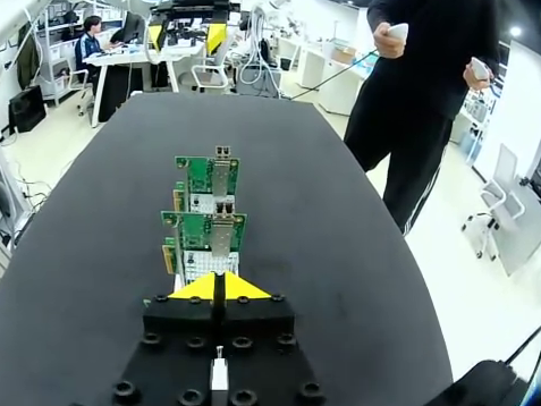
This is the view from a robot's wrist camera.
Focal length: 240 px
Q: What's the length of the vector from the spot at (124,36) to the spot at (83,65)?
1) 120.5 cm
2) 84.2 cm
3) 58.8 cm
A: 3
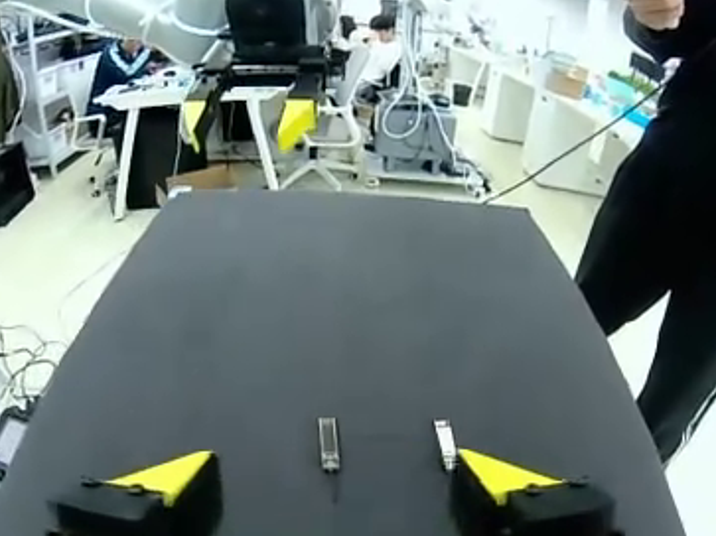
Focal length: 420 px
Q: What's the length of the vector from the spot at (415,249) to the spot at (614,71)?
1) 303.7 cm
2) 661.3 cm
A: 2
